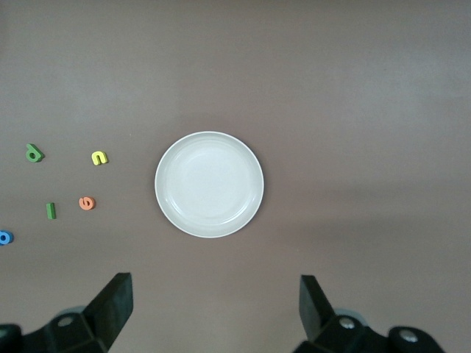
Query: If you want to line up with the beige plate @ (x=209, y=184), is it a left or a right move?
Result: left
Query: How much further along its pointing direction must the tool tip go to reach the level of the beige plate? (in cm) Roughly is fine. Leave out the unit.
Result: 38
